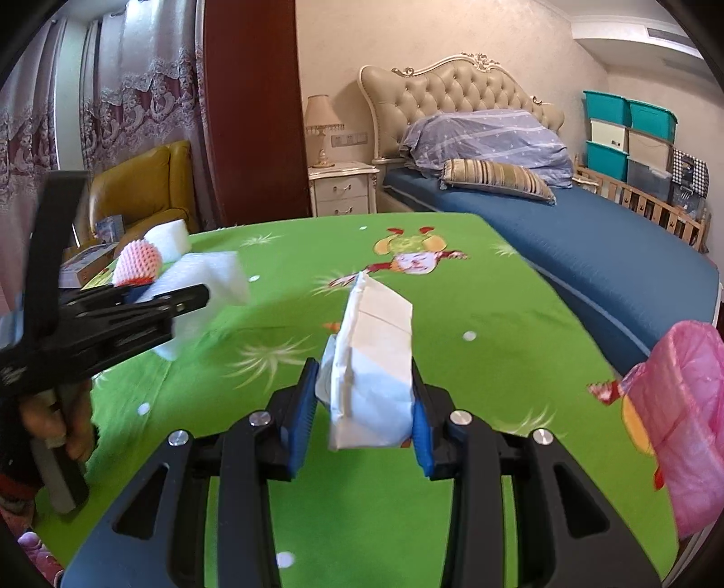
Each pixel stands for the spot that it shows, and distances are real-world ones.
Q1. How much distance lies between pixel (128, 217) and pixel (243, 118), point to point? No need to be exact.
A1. 123 cm.

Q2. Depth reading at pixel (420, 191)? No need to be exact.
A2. 138 cm.

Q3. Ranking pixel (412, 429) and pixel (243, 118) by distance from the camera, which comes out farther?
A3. Pixel (243, 118).

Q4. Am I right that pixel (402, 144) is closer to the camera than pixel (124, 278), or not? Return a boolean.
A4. False

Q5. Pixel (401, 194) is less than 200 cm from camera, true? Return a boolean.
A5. True

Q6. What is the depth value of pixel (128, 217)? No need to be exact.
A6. 119 cm.

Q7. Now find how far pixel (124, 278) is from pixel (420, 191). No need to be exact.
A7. 138 cm.

